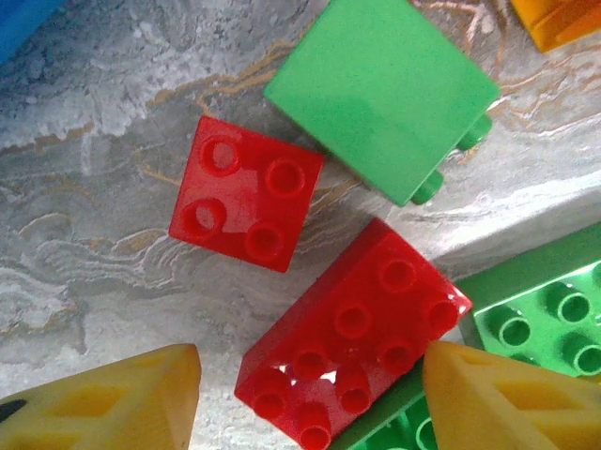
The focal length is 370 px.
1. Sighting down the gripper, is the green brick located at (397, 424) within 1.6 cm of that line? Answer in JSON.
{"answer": false}
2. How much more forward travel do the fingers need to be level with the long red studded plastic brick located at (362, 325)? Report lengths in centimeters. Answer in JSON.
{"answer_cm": 0.7}
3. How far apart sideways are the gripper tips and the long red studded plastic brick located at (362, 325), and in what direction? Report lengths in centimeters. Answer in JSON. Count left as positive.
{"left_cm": -1.3}
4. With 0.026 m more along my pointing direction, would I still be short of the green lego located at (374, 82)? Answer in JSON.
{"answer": false}
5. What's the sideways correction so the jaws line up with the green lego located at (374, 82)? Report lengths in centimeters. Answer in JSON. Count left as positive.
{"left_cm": -1.2}
